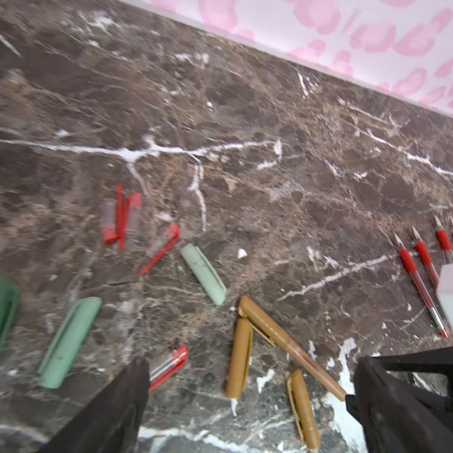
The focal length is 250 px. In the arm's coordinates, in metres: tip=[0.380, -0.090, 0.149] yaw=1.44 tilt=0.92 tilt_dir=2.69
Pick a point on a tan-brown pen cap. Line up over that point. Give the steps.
Tan-brown pen cap: at (299, 400)
Where the gripper would land: (189, 352)
Error right in the image ≈ 0.100 m
Error up in the image ≈ -0.038 m
Image right, in the arm's axes = (cos(yaw), sin(yaw)) = (cos(1.44), sin(1.44)) = (0.130, 0.991)
Image up, in the arm's axes = (-sin(yaw), cos(yaw)) = (-0.991, 0.130)
Move = error right * image right + error up * image up = 0.100 * (0.130, 0.991) + (-0.038) * (-0.991, 0.130) = (0.051, 0.094) m
Goal = tip + move = (0.380, -0.090) + (0.051, 0.094) = (0.431, 0.004) m
Distance to move = sqrt(0.051^2 + 0.094^2) = 0.107 m
Lined up before moving (within 0.02 m)? 0.107 >= 0.02, so no
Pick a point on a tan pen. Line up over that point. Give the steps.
Tan pen: at (264, 324)
Where the gripper would land: (189, 352)
Error right in the image ≈ 0.065 m
Error up in the image ≈ 0.021 m
Image right, in the arm's axes = (cos(yaw), sin(yaw)) = (cos(1.44), sin(1.44)) = (0.130, 0.991)
Image up, in the arm's axes = (-sin(yaw), cos(yaw)) = (-0.991, 0.130)
Move = error right * image right + error up * image up = 0.065 * (0.130, 0.991) + 0.021 * (-0.991, 0.130) = (-0.012, 0.067) m
Goal = tip + move = (0.380, -0.090) + (-0.012, 0.067) = (0.368, -0.023) m
Distance to move = sqrt((-0.012)^2 + 0.067^2) = 0.068 m
Lined up before moving (within 0.02 m)? 0.068 >= 0.02, so no
